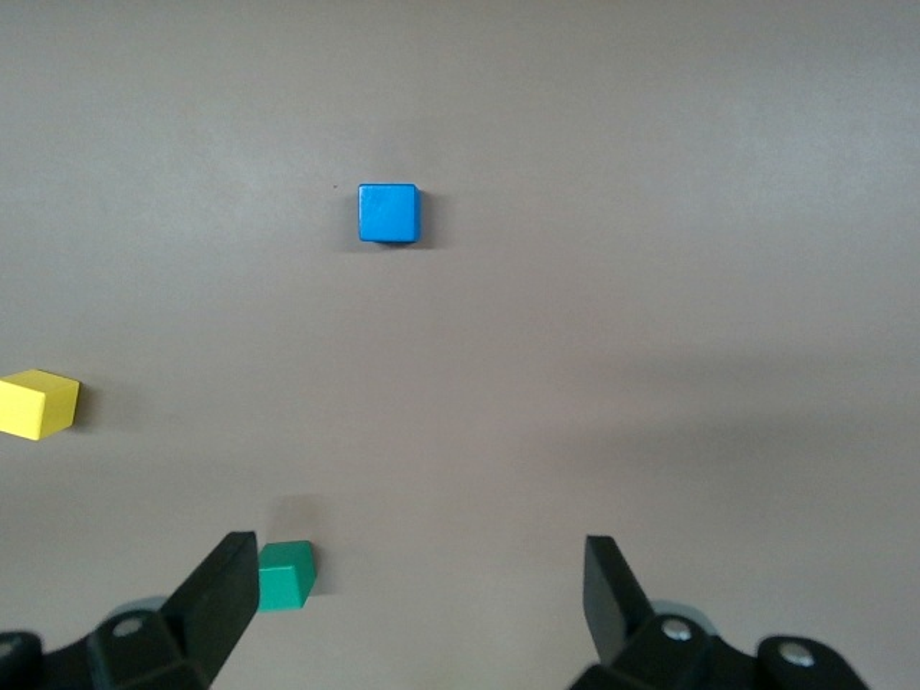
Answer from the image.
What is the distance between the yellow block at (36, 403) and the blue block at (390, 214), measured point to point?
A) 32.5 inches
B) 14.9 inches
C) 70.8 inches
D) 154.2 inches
B) 14.9 inches
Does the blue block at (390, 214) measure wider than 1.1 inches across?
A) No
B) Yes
B) Yes
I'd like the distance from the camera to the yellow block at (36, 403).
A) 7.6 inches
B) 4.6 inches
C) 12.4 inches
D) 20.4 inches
D) 20.4 inches
